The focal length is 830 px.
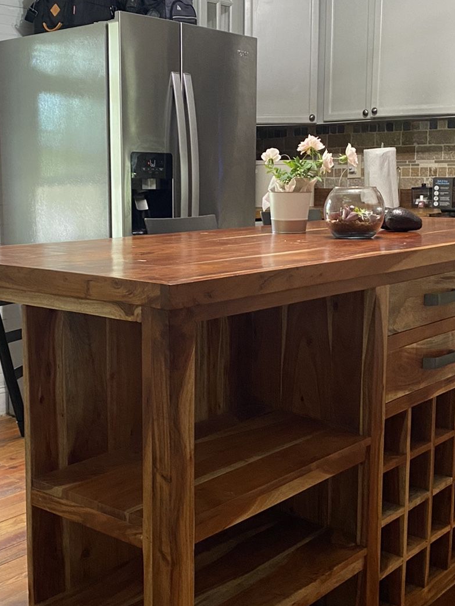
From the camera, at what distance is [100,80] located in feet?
11.5

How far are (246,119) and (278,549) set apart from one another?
9.20ft

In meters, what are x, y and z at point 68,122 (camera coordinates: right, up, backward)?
(-0.71, 0.81, -3.65)

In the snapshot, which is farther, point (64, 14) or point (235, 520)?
point (64, 14)

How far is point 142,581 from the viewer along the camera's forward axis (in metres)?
1.64

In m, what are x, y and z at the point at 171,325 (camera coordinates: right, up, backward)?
(-0.08, -0.03, -1.22)

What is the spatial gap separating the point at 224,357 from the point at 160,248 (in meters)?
0.32

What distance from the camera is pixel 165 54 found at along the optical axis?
364cm

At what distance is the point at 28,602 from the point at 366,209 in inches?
47.4

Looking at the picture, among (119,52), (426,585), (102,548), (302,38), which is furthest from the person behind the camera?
(302,38)

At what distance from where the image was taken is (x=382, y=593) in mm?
1974

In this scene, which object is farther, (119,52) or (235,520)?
(119,52)

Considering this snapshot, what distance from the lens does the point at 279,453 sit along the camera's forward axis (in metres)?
1.69

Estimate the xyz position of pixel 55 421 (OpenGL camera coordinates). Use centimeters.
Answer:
(-33, -23, -160)

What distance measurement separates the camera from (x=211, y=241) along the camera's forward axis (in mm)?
2086

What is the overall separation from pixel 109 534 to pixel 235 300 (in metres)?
0.46

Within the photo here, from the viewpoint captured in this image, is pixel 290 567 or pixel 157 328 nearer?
pixel 157 328

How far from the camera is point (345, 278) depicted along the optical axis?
1574 mm

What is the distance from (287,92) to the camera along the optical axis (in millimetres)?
4752

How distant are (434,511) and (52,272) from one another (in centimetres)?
132

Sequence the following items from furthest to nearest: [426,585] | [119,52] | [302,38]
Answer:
[302,38]
[119,52]
[426,585]

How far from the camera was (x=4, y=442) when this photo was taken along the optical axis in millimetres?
3672

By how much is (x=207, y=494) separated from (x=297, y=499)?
1.75 ft
